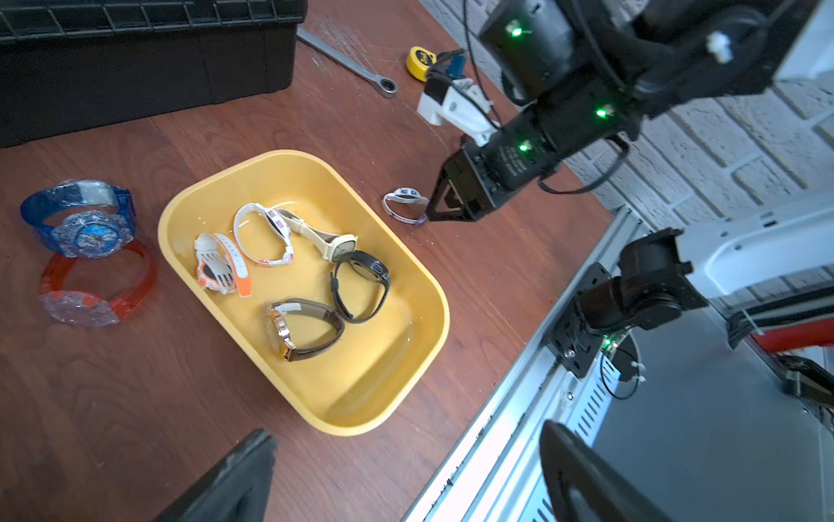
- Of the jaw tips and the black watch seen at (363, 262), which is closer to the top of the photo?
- The black watch seen at (363, 262)
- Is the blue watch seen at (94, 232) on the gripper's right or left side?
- Left
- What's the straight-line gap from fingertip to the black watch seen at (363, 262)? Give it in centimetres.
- 22.2 centimetres
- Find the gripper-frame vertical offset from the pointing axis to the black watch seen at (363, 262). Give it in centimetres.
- Down: 4.8 centimetres
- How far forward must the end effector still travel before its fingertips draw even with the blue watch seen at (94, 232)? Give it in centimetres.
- 15.1 centimetres
